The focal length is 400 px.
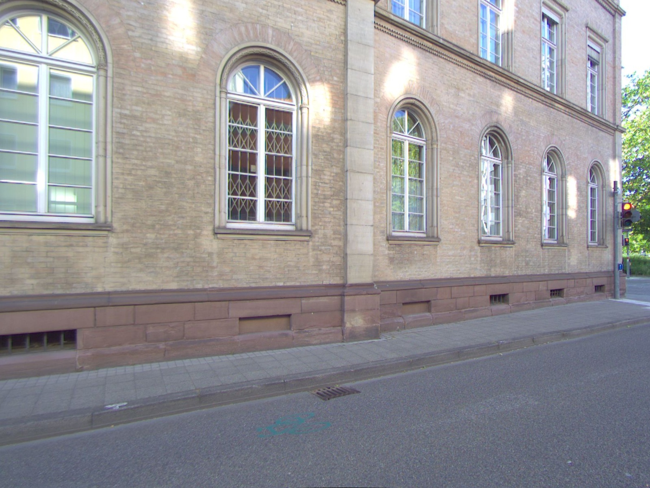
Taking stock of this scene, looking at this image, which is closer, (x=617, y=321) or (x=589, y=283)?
(x=617, y=321)

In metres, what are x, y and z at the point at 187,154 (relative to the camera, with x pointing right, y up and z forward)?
(-1.97, 1.23, 5.90)

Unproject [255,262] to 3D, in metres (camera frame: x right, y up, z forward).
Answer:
(-1.08, -0.28, 6.32)

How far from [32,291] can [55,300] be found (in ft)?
0.86

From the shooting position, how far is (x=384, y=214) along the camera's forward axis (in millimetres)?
7773

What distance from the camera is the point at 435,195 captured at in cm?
865

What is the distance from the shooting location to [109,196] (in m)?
5.49

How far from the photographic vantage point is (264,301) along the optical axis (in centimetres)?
630

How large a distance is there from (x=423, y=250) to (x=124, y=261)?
5.62 m

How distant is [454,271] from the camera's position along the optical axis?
9.06 metres

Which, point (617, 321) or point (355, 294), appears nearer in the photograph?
point (355, 294)

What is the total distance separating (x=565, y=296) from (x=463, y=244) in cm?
505

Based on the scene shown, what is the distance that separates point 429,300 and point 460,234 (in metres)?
1.84

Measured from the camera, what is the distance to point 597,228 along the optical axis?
13681mm

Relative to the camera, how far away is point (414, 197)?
345 inches

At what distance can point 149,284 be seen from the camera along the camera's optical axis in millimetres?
5688

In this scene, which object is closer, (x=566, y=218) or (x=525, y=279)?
(x=525, y=279)

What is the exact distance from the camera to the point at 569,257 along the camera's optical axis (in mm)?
12248

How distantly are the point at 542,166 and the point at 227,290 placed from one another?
404 inches

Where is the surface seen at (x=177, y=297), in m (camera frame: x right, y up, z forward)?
(-2.05, -0.71, 5.71)

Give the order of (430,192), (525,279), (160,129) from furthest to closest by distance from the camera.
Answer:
(525,279)
(430,192)
(160,129)

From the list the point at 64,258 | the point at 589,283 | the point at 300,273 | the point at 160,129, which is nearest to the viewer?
the point at 64,258

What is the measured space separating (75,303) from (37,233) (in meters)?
0.95
